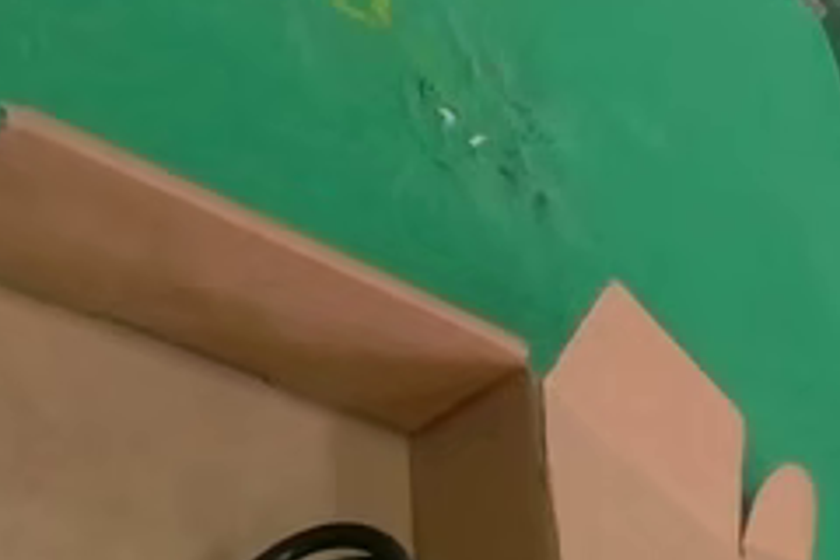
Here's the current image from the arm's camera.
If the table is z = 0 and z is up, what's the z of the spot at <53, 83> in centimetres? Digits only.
0.0

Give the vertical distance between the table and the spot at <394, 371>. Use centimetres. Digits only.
2.9

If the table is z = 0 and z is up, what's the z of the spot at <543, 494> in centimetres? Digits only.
5.1

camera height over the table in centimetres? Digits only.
29.8

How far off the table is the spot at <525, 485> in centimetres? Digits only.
4.6

